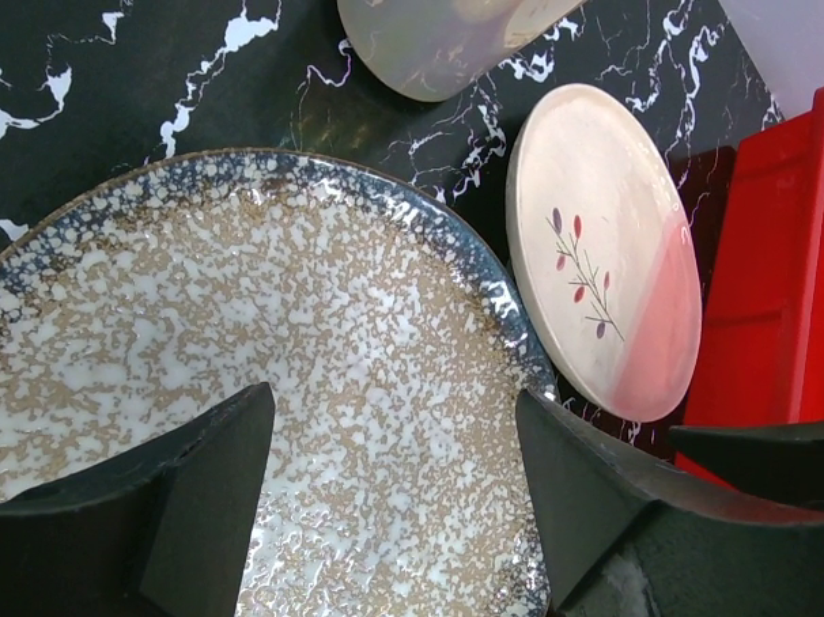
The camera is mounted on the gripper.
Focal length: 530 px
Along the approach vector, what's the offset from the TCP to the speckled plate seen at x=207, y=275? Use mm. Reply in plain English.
Along where the gripper points, the separation between its tips and the speckled plate seen at x=207, y=275 is 64 millimetres.
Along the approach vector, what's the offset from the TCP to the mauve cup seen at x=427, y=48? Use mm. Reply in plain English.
Along where the gripper points, the separation between its tips and the mauve cup seen at x=427, y=48 is 163 millimetres.
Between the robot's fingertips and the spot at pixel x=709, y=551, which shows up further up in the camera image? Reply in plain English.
The robot's fingertips are further up in the camera image.
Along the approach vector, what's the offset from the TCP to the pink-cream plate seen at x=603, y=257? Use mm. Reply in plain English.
Along where the gripper points, the separation between its tips and the pink-cream plate seen at x=603, y=257 is 159 millimetres.
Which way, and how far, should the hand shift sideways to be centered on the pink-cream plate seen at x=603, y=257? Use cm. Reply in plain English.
The left/right gap between the gripper fingers and the pink-cream plate seen at x=603, y=257 measures 12.1 centimetres right.
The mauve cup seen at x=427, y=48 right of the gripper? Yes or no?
yes
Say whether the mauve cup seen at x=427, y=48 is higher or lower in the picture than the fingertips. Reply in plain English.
The mauve cup seen at x=427, y=48 is higher in the picture.
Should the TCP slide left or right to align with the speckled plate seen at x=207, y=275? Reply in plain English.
With respect to the fingers, the speckled plate seen at x=207, y=275 is located on the left.
